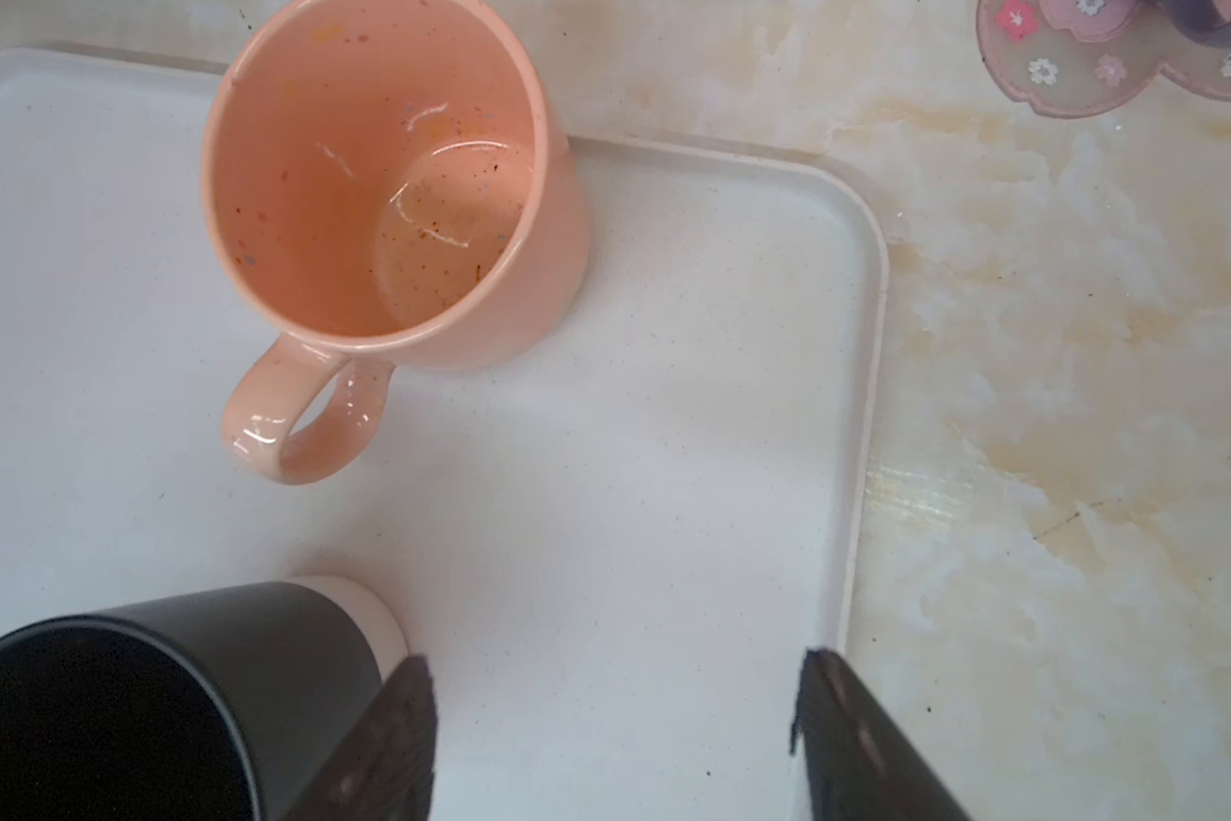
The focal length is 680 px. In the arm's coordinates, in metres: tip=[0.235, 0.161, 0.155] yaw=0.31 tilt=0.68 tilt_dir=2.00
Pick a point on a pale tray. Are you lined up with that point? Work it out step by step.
Pale tray: at (596, 510)
Going straight down, the gripper lands at: (653, 563)
Gap right in the picture ≈ -0.020 m
Gap up in the picture ≈ 0.017 m
Picture right, in the arm's axes = (cos(yaw), sin(yaw)) = (cos(0.31), sin(0.31)) = (0.952, 0.305)
Picture up, in the arm's axes = (-sin(yaw), cos(yaw)) = (-0.305, 0.952)
Move = gap right × picture right + gap up × picture up = -0.020 × (0.952, 0.305) + 0.017 × (-0.305, 0.952) = (-0.024, 0.010) m
Goal = tip + move = (0.235, 0.161) + (-0.024, 0.010) = (0.211, 0.171) m
Distance to move = √((-0.024)² + 0.010²) = 0.026 m
Lined up (within 0.02 m)? 0.026 ≥ 0.02, so no
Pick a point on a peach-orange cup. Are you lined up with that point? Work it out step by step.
Peach-orange cup: at (398, 230)
Going straight down, the gripper lands at: (653, 563)
Gap right in the picture ≈ -0.093 m
Gap up in the picture ≈ 0.110 m
Picture right, in the arm's axes = (cos(yaw), sin(yaw)) = (cos(0.31), sin(0.31)) = (0.952, 0.305)
Picture up, in the arm's axes = (-sin(yaw), cos(yaw)) = (-0.305, 0.952)
Move = gap right × picture right + gap up × picture up = -0.093 × (0.952, 0.305) + 0.110 × (-0.305, 0.952) = (-0.122, 0.076) m
Goal = tip + move = (0.235, 0.161) + (-0.122, 0.076) = (0.113, 0.237) m
Distance to move = √((-0.122)² + 0.076²) = 0.144 m
Lined up (within 0.02 m)? 0.144 ≥ 0.02, so no
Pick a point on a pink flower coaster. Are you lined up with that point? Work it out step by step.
Pink flower coaster: at (1076, 43)
Going straight down, the gripper lands at: (653, 563)
Gap right in the picture ≈ 0.157 m
Gap up in the picture ≈ 0.173 m
Picture right, in the arm's axes = (cos(yaw), sin(yaw)) = (cos(0.31), sin(0.31)) = (0.952, 0.305)
Picture up, in the arm's axes = (-sin(yaw), cos(yaw)) = (-0.305, 0.952)
Move = gap right × picture right + gap up × picture up = 0.157 × (0.952, 0.305) + 0.173 × (-0.305, 0.952) = (0.097, 0.213) m
Goal = tip + move = (0.235, 0.161) + (0.097, 0.213) = (0.332, 0.374) m
Distance to move = √(0.097² + 0.213²) = 0.234 m
Lined up (within 0.02 m)? 0.234 ≥ 0.02, so no
